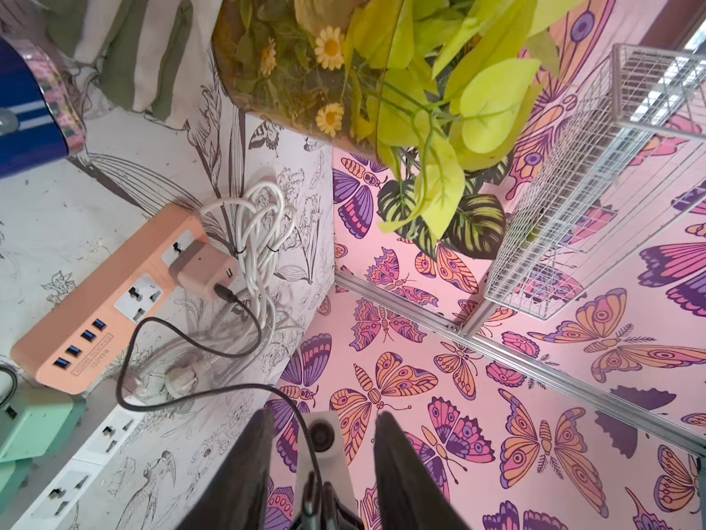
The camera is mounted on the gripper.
I want the one farther from the camera, the spot at (426,145) or the spot at (443,292).
A: the spot at (443,292)
B: the spot at (426,145)
A
What depth would a depth sensor at the camera report for the spot at (457,173)?
A: 190 millimetres
B: 314 millimetres
A
Of the two, the spot at (36,27) and the spot at (130,267), which is closest to the camera?
A: the spot at (130,267)
B: the spot at (36,27)
B
Estimate the distance from the camera to the spot at (344,330).
A: 876 millimetres
B: 1592 millimetres
A
How far is the spot at (662,107) from me, looking through this camera?
A: 563 millimetres
B: 341 millimetres
C: 206 millimetres
D: 125 millimetres
B
I need the actual distance from the spot at (344,330) to the spot at (36,27), not the on-screen one.
A: 1636 millimetres
B: 804 millimetres
B
how far is it the spot at (426,145) to the spot at (130,267)
A: 91 millimetres
B: 147 millimetres
C: 57 millimetres
D: 238 millimetres
D
